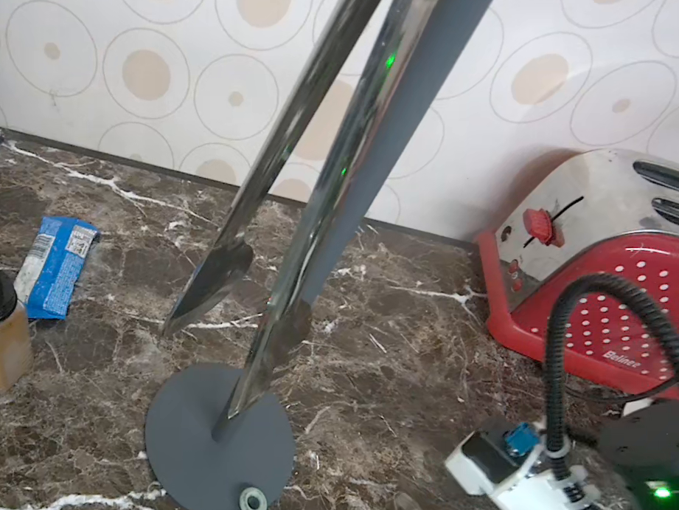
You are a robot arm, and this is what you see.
Seen from the camera, the spot at <30, 309> lies at a depth of forty-one centimetres.
The distance from the camera to the spot at <442, 350> comes out to sixty-two centimetres.
Looking through the camera, the spot at <56, 481> is about thirty-four centimetres away.
Measured from the camera, the spot at <542, 54> is sixty-five centimetres away.
